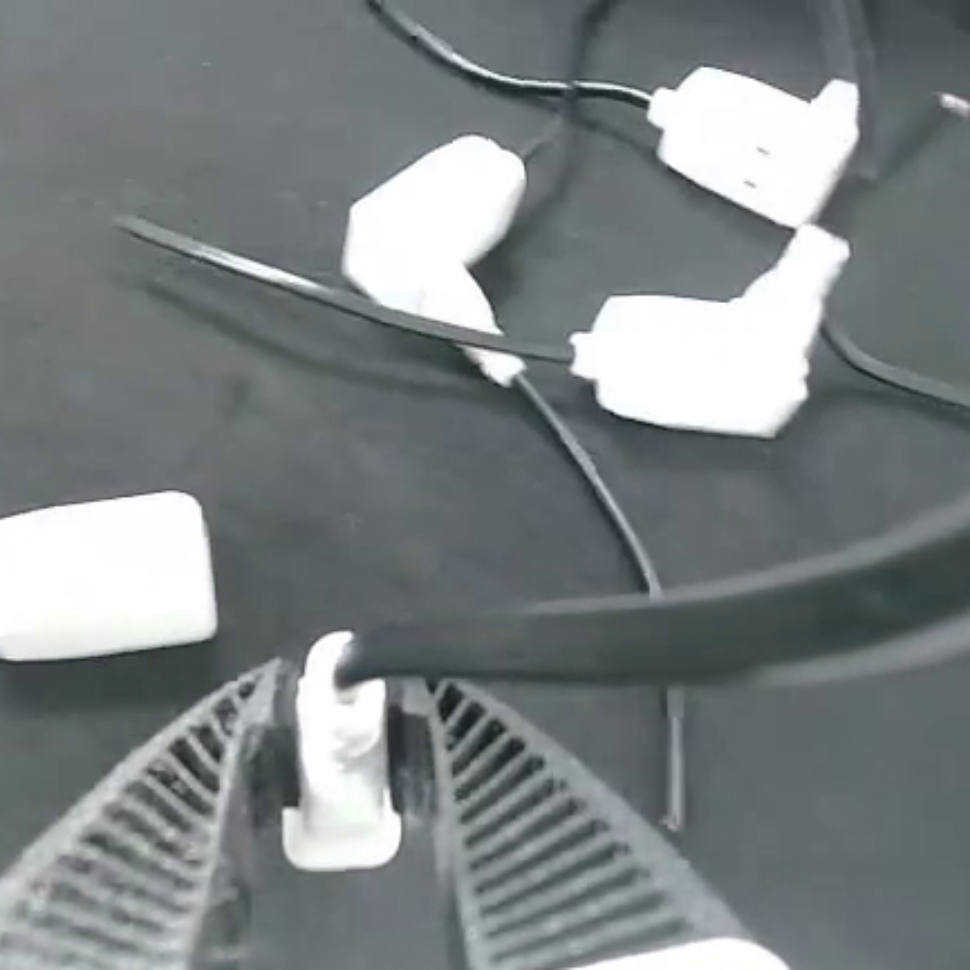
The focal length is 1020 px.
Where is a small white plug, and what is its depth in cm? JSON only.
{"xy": [339, 776], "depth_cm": 12.3}
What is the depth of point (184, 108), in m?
0.31
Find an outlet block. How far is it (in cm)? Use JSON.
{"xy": [86, 579], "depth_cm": 21.2}
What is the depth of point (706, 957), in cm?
7.8
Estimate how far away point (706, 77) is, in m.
0.31
